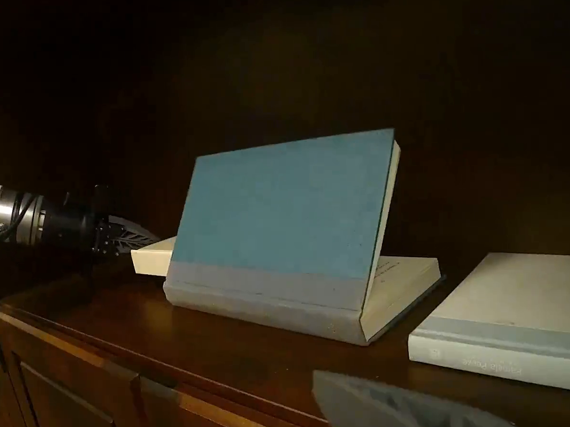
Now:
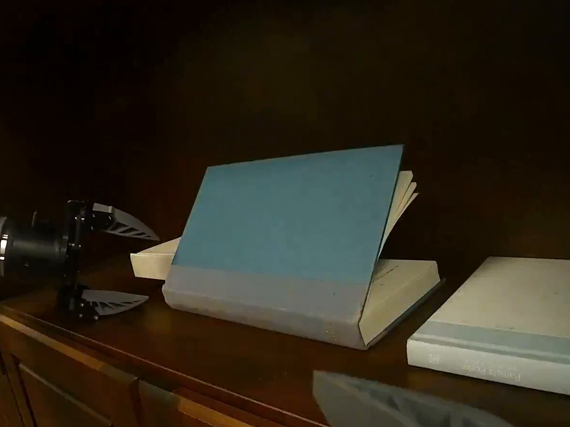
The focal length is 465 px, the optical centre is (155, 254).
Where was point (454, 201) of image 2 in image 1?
[455, 197]
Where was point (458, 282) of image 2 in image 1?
[458, 278]
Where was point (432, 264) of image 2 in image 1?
[434, 261]
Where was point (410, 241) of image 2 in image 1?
[412, 238]
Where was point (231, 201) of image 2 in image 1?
[225, 191]
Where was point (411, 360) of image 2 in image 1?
[413, 355]
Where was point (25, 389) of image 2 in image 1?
[26, 387]
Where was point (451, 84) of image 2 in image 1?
[451, 80]
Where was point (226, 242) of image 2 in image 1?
[226, 238]
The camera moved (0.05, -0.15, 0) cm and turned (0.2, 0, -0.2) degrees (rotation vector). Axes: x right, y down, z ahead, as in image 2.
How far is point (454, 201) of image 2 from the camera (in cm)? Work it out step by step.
Match in image 1: (455, 197)
Lens distortion: too large to triangulate
Depth by eye ~ 43.5 cm
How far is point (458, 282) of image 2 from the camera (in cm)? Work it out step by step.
Match in image 1: (458, 278)
Lens distortion: too large to triangulate
Depth by eye ~ 40.6 cm
